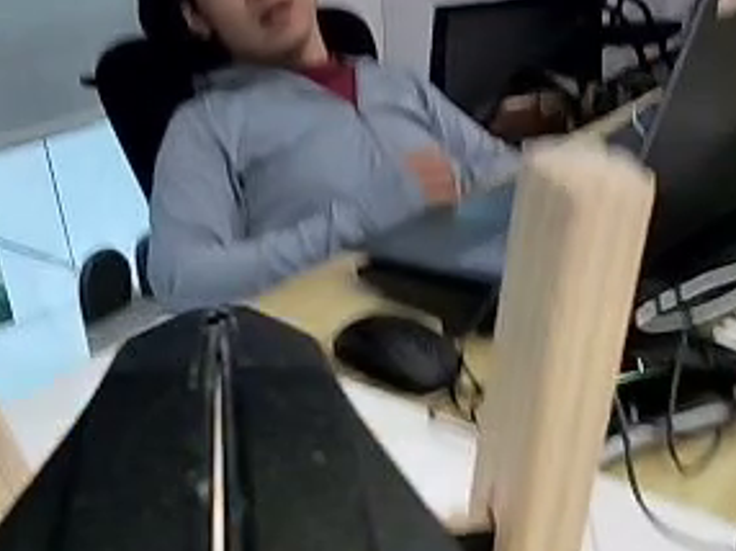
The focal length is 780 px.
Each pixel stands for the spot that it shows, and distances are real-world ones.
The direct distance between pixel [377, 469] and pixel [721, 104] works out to 601 mm.
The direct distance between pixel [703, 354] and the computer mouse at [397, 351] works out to 196 mm.
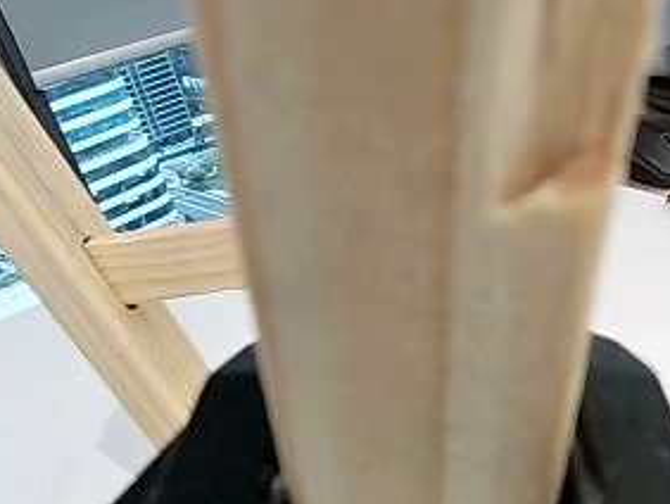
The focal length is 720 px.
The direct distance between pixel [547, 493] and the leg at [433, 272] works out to 25 mm.
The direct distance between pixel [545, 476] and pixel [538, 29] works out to 38 mm.
